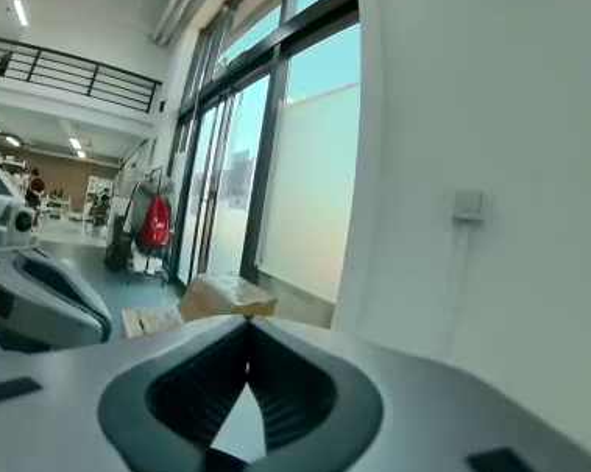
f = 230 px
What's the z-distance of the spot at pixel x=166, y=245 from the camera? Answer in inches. ~99.2 inches
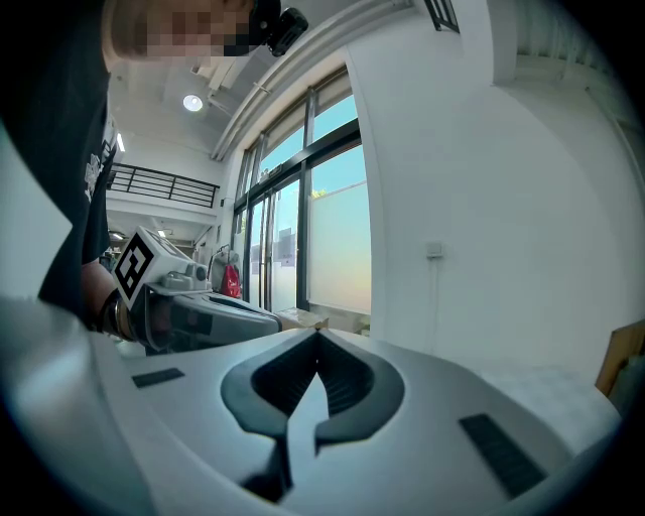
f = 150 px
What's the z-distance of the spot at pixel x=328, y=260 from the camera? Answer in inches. ~61.3 inches
